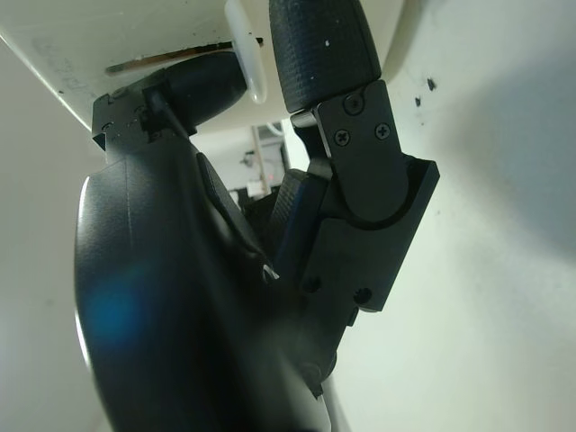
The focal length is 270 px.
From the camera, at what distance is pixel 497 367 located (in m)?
0.104
